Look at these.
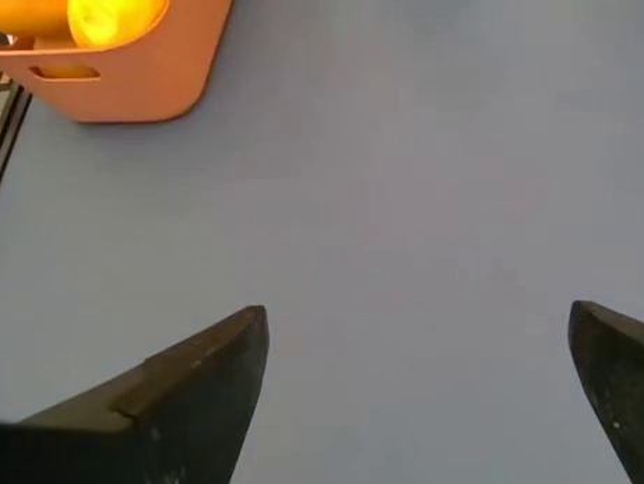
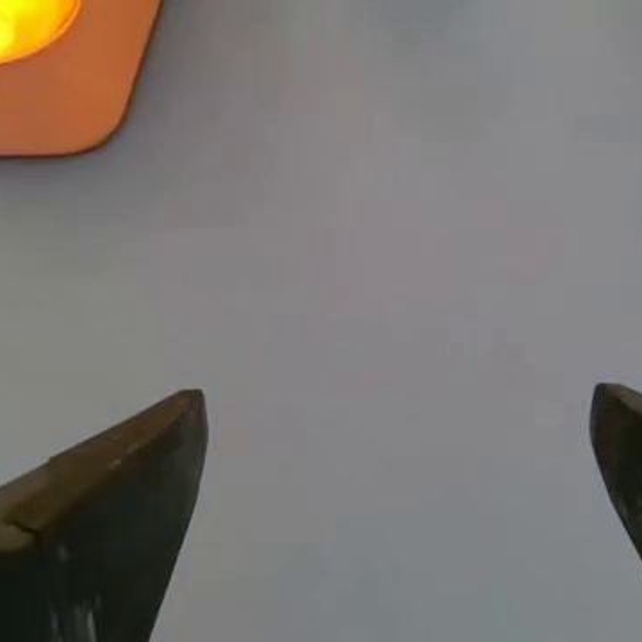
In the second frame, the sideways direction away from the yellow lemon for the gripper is right.
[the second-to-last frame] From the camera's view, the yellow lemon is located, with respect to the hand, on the left.
